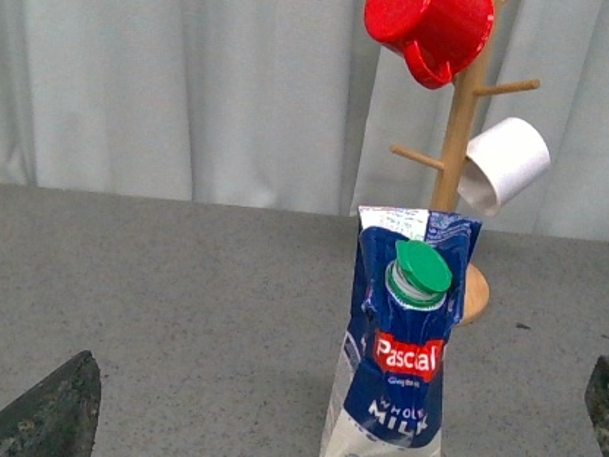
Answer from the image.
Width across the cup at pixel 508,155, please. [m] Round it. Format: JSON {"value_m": 0.09}
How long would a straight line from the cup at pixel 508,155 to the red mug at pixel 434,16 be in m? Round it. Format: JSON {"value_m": 0.17}
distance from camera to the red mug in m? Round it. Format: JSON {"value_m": 0.40}
